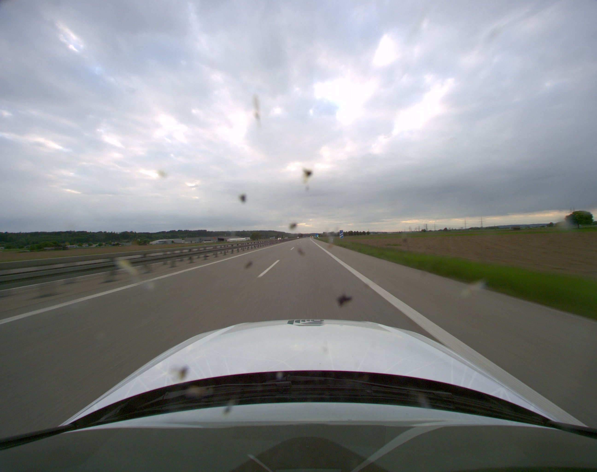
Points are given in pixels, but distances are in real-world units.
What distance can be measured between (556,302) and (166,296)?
29.6ft

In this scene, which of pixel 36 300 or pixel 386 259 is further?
pixel 386 259

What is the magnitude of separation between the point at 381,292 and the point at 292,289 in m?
2.46

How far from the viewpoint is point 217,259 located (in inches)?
627

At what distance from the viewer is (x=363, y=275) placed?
336 inches

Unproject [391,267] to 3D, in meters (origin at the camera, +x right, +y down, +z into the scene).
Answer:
(4.22, 1.55, 10.67)

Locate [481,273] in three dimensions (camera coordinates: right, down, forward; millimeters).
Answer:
(5524, 1196, 6915)

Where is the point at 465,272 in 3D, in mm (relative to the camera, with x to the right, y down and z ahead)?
(5478, 1274, 7524)

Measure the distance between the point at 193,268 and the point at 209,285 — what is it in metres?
5.06

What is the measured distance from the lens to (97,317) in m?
4.41

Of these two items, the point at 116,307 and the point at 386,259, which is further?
the point at 386,259

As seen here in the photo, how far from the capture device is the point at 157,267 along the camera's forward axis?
13158mm

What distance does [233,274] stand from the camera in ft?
31.0

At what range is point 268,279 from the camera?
815 cm

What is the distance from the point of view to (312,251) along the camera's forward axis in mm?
22967

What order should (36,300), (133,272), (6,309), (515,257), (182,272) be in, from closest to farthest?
1. (6,309)
2. (36,300)
3. (182,272)
4. (133,272)
5. (515,257)

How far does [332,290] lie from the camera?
20.8ft

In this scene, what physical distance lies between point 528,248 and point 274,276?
3792cm

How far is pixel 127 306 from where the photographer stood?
5.18m

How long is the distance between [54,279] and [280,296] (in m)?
6.45

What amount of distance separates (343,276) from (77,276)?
8.65 m

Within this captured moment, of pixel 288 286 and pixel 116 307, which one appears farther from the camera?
pixel 288 286

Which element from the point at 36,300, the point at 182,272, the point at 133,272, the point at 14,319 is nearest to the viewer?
the point at 14,319
